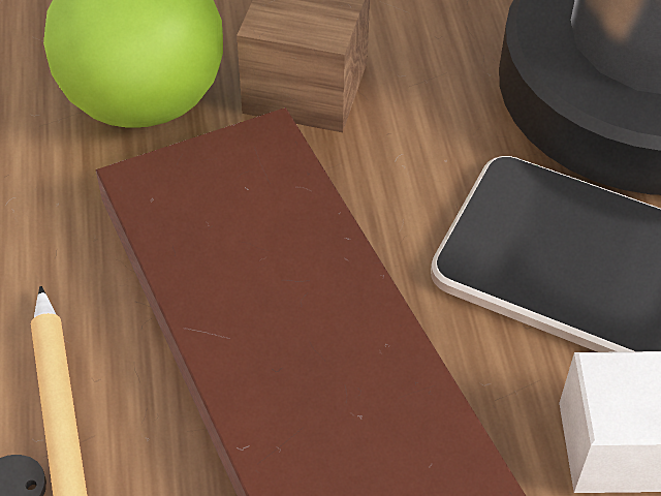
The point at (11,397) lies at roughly 46.4 centimeters from the camera.
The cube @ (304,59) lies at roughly 52.1 centimeters from the camera.
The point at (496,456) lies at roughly 42.7 centimeters from the camera.
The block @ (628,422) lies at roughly 41.8 centimeters from the camera.
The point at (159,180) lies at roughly 50.4 centimeters from the camera.
